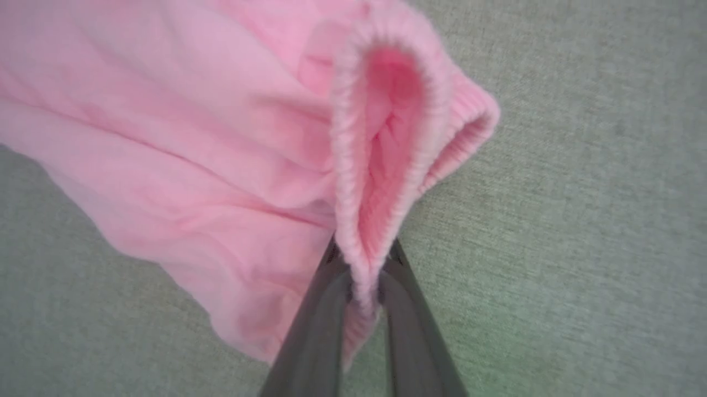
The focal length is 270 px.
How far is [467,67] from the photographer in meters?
0.099

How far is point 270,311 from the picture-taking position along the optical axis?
98mm

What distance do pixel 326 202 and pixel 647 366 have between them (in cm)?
11.9

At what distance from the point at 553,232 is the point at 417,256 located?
4.5cm

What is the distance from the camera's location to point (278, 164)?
10.1 centimetres

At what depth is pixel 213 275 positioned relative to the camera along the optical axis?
3.97 inches

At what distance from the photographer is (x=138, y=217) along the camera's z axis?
0.104 meters

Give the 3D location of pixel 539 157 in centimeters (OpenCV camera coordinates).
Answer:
(6.4, -1.4, 9.2)

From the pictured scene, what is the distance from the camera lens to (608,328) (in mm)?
85

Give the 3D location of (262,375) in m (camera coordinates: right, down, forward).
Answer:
(-0.034, 0.066, 0.101)

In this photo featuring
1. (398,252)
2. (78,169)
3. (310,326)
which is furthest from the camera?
(78,169)

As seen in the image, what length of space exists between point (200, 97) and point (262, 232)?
0.185 feet

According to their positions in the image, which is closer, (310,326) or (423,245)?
(310,326)

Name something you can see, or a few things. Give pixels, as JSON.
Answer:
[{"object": "waistband", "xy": [342, 165]}]

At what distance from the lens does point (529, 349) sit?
0.286 ft

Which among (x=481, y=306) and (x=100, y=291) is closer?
(x=481, y=306)

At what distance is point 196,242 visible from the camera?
0.332ft
